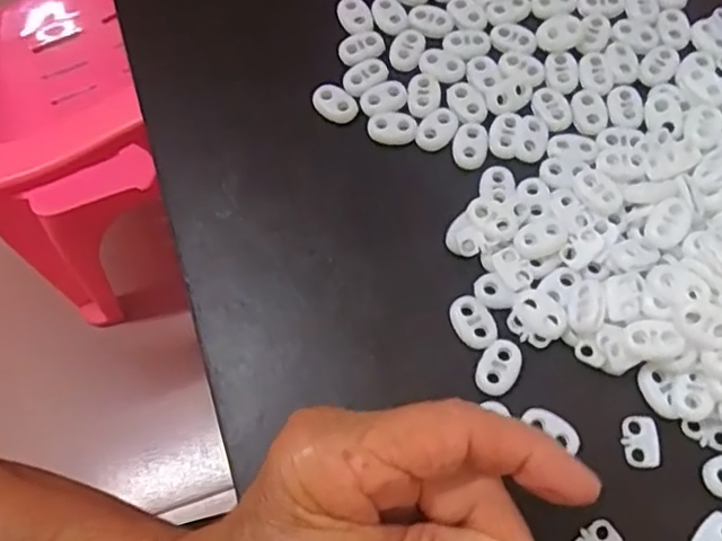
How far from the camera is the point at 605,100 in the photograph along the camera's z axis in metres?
0.31

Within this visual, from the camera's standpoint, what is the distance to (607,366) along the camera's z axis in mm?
262

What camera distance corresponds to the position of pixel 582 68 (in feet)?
1.04

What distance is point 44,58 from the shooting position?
3.160 ft

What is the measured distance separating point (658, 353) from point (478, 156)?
113 mm

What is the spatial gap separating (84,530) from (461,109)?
230mm

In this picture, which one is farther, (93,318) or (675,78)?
(93,318)

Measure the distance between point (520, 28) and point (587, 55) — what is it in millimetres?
34

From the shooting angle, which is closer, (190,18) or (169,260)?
(190,18)

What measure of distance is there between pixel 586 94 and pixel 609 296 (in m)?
0.10

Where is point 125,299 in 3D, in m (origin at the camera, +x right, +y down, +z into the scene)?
(-0.378, 0.046, 1.101)

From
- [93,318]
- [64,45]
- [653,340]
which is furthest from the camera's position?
[93,318]

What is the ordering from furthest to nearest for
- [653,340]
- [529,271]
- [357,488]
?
[529,271] > [653,340] > [357,488]

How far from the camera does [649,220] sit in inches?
10.85

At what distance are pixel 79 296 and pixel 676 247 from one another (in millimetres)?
953

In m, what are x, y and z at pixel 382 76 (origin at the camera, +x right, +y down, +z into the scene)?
(0.010, -0.092, 0.324)

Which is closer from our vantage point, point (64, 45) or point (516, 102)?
point (516, 102)

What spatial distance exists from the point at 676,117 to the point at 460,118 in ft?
0.31

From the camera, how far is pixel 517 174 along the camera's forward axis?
0.983 ft

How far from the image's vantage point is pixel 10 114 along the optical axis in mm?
985

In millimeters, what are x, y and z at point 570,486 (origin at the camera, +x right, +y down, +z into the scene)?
(60, 62, 197)

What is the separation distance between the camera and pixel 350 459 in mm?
182

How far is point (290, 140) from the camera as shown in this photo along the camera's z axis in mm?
334
